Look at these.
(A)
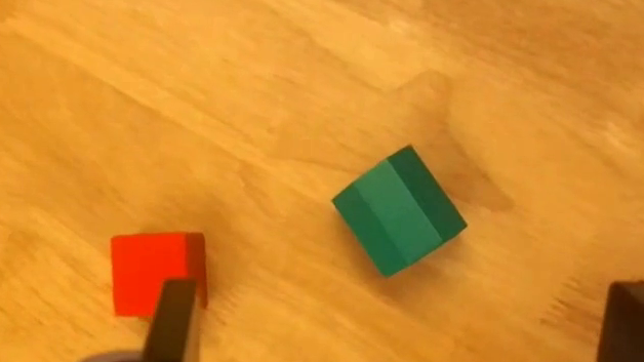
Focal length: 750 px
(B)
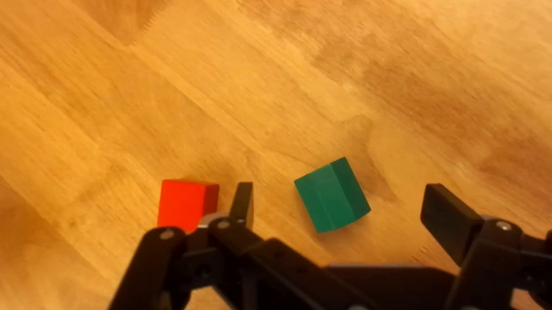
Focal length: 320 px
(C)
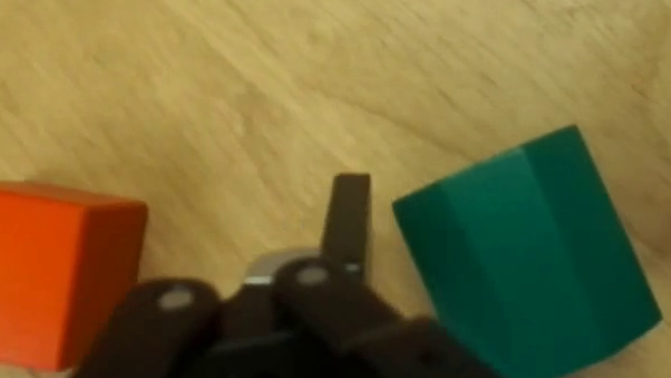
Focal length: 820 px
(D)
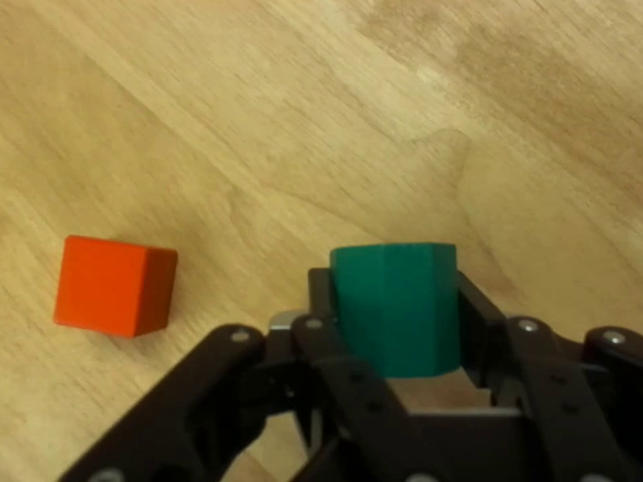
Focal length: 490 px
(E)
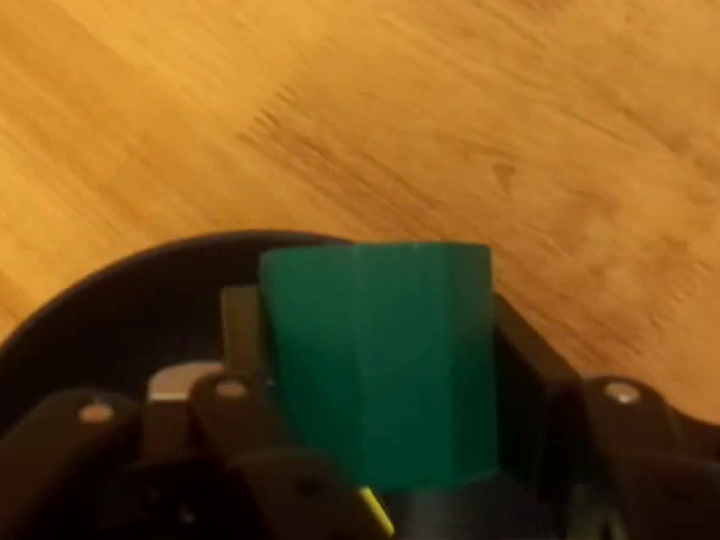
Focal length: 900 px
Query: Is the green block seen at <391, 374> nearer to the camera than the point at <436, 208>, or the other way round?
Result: The green block seen at <391, 374>.
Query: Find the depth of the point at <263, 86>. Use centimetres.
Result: 27.3 centimeters.
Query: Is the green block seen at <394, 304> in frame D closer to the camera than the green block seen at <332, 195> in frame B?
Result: Yep.
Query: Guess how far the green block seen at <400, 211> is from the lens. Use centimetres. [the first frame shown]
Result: 28.1 centimeters.
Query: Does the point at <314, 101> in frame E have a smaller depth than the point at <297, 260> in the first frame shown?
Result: Yep.
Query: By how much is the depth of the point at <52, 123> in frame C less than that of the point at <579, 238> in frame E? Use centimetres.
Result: 9.0 centimeters.
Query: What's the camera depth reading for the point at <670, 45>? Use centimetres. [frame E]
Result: 28.5 centimeters.
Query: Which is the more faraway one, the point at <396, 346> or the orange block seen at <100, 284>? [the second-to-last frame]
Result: The orange block seen at <100, 284>.
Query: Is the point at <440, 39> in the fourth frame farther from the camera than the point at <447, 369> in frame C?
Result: Yep.
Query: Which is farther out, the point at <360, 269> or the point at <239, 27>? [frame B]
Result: The point at <239, 27>.
